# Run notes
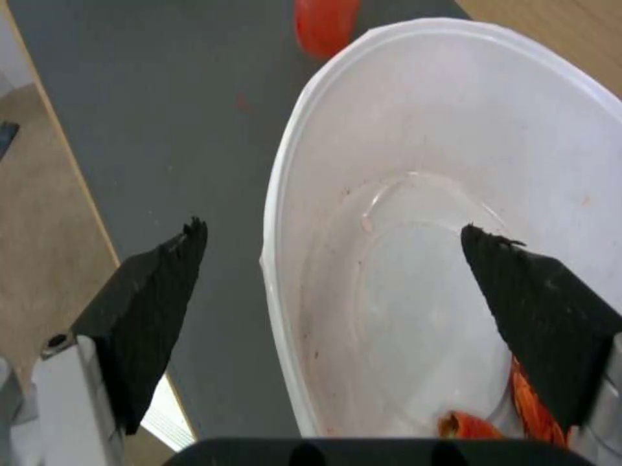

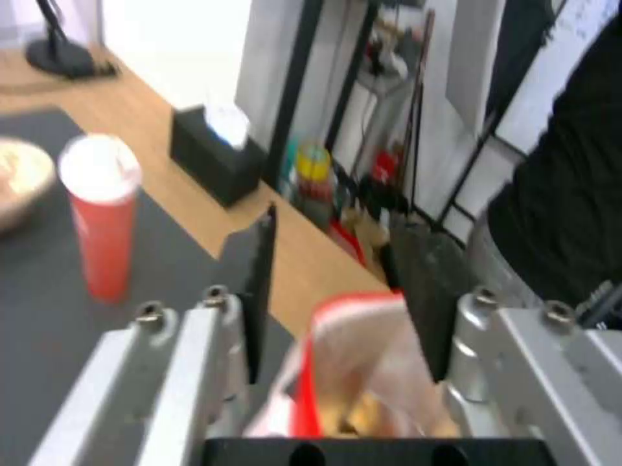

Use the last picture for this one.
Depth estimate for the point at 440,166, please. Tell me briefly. Depth: 264.9 centimeters.
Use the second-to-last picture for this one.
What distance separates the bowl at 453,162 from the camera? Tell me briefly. Roughly 24.8 centimeters from the viewpoint.
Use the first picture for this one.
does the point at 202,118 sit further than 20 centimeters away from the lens yes
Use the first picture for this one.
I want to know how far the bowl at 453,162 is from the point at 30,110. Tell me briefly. Looks like 143.5 centimeters.
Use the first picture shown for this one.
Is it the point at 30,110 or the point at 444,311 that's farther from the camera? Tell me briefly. The point at 30,110, it's more distant.
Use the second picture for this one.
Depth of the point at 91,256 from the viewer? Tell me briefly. It's roughly 44.7 centimeters from the lens.
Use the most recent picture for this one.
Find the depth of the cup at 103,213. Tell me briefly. Somewhere near 40.9 centimeters.
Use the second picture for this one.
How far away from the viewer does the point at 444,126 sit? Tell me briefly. Looks like 254.0 centimeters.
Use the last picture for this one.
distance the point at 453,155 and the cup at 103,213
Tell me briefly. roughly 263.5 centimeters
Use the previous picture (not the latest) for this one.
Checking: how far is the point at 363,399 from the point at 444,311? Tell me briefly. About 7.8 centimeters.
